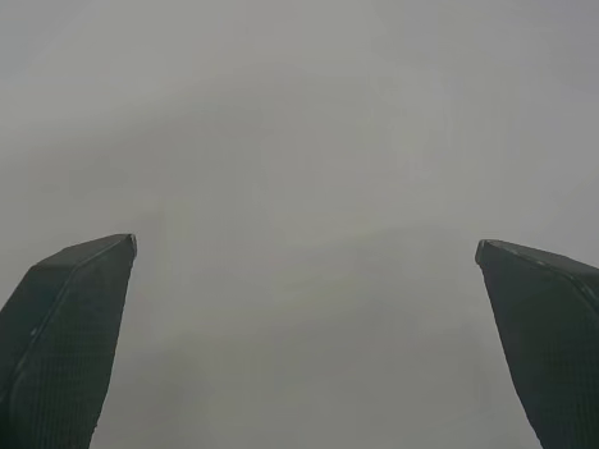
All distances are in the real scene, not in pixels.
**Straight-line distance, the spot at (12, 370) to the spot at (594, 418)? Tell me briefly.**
Close to 74 mm.

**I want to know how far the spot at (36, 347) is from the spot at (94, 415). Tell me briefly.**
About 22 mm, straight-line.

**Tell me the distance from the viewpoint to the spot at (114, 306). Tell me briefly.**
I'd estimate 87 mm.

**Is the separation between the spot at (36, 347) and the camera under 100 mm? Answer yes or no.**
yes

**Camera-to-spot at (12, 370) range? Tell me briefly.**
56 mm from the camera.

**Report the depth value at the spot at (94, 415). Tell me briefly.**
Somewhere near 76 mm.

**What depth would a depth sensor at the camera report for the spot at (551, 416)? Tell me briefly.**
Estimated at 77 mm.

